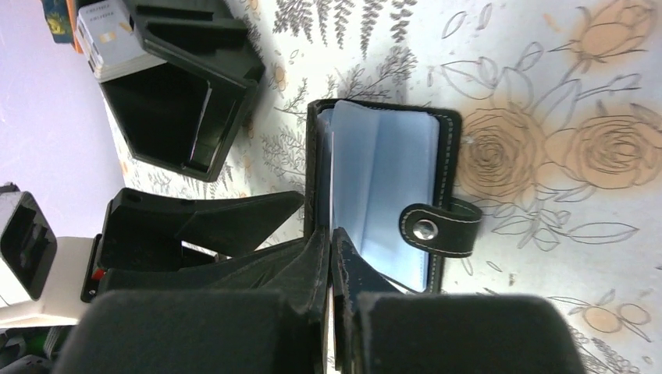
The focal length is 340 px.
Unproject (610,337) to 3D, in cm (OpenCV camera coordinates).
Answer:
(10.8, 5.8, 13.1)

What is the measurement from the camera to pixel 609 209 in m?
0.120

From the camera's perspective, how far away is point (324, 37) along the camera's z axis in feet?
0.643

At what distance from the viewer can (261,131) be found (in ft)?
0.886

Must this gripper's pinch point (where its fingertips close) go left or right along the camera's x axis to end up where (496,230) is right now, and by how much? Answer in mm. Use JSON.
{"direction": "right", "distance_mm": 75}

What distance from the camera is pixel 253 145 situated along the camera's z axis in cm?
28.5

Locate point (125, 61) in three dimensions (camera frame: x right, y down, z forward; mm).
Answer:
(-165, -102, 263)

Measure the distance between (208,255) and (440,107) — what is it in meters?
0.200

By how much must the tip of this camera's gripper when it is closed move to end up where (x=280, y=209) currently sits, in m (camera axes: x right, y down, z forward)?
(-0.039, -0.004, 0.099)

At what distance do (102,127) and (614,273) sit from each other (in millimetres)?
821

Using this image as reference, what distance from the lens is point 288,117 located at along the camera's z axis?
24.0cm

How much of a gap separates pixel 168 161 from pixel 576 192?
274mm

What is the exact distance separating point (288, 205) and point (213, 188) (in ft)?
0.513

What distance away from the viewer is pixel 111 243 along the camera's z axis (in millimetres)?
196

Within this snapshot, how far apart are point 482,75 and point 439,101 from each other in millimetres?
22

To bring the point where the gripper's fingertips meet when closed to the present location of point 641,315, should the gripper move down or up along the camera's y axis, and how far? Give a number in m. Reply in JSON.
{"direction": "down", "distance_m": 0.027}

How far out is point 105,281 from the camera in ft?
0.542

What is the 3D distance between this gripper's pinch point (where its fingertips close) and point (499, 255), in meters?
0.078

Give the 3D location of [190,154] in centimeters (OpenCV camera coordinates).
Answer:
(-11.8, -3.0, 27.4)

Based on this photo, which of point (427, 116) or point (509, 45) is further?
point (427, 116)

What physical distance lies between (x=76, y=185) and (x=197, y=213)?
62.4 centimetres

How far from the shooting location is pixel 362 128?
0.171 meters

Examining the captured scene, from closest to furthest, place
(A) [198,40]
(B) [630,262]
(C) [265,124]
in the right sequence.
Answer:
(B) [630,262], (A) [198,40], (C) [265,124]

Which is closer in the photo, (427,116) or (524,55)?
(524,55)

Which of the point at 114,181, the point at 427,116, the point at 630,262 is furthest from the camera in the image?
the point at 114,181

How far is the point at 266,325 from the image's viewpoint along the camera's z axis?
0.105 ft
